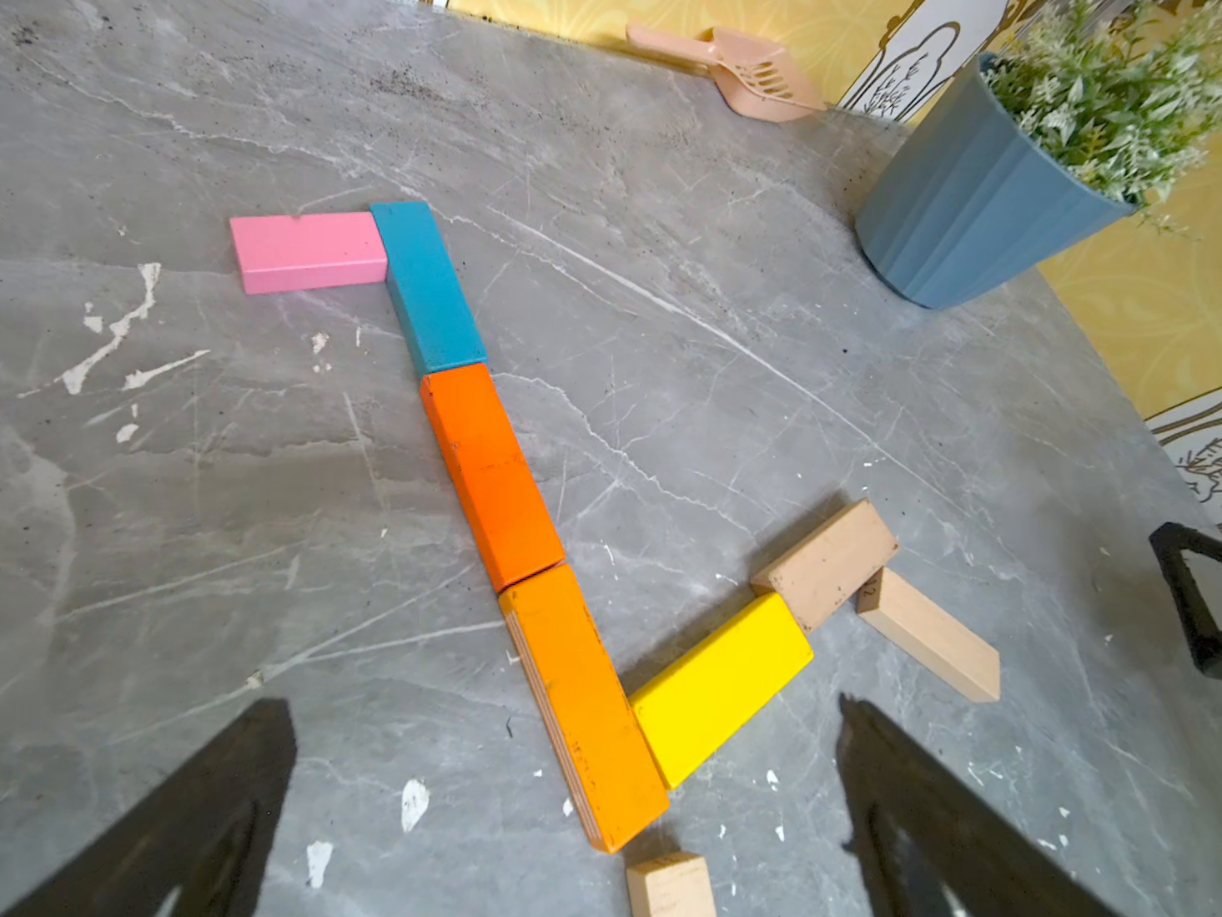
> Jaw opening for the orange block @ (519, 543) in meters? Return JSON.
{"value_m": 0.031}
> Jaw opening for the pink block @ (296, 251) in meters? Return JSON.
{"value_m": 0.031}
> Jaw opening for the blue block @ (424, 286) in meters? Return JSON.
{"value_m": 0.032}
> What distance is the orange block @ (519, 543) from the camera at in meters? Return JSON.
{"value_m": 0.220}
